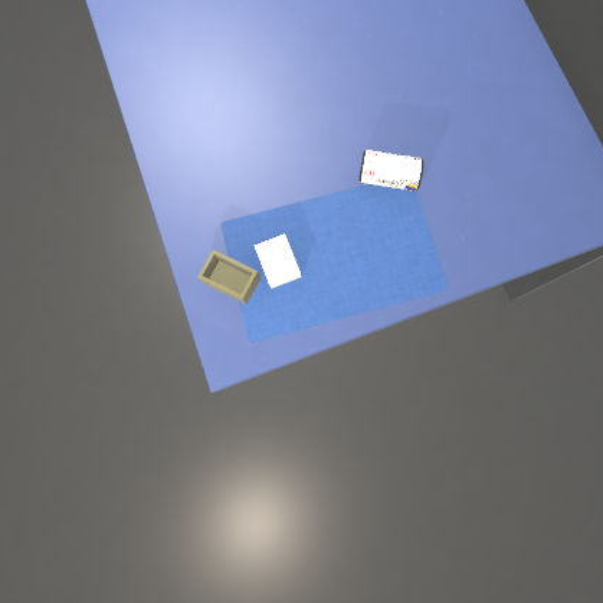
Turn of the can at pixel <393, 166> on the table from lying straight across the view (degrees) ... 10
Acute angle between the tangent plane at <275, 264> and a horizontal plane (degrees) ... 0
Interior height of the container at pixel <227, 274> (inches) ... 2.0
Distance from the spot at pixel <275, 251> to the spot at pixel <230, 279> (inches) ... 4.3
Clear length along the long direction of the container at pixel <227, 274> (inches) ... 3.3
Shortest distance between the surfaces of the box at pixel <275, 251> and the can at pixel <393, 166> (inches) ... 7.4
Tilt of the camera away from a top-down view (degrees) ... 10
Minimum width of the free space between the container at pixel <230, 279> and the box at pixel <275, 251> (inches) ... 0.4
